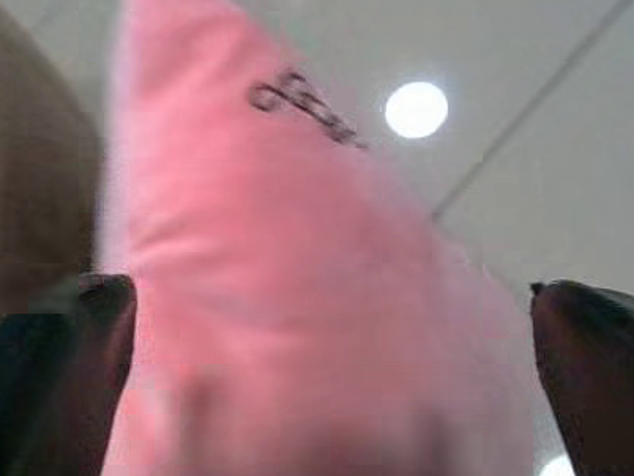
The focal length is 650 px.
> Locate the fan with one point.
Not in frame.
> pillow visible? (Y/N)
Y.
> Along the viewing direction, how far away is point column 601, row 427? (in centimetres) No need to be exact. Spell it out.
Nine centimetres.
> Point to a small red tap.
Not found.
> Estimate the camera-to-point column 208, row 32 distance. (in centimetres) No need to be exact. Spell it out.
Twenty-one centimetres.
